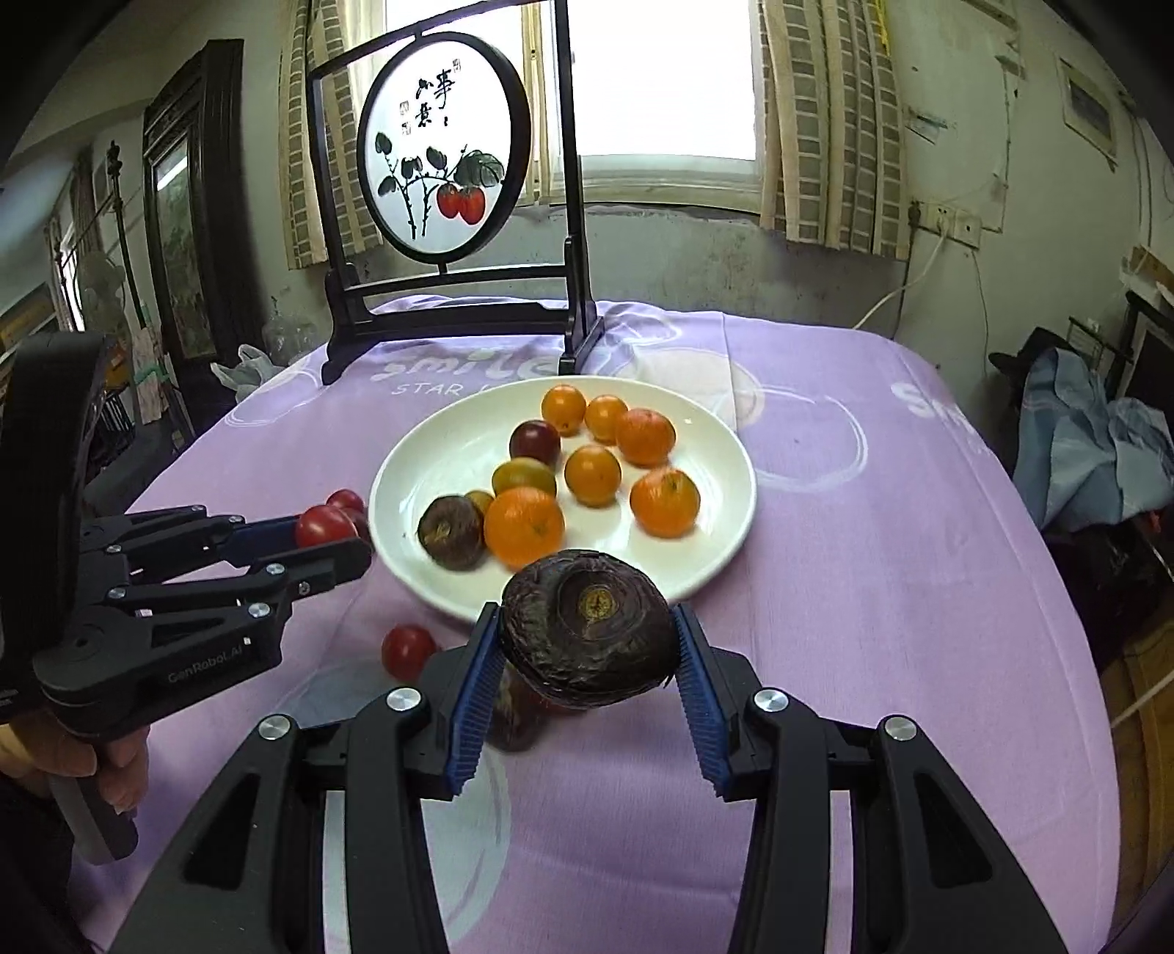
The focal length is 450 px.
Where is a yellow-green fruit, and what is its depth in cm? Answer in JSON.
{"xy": [519, 472], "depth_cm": 27.9}
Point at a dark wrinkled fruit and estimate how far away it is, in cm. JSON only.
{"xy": [588, 630], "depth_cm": 10.8}
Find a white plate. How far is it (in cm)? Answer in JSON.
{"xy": [450, 452], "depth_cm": 35.1}
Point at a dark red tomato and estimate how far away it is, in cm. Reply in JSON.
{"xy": [409, 647], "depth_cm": 20.4}
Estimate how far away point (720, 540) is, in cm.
25.0
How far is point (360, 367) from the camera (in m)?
0.546
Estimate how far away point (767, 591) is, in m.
0.245
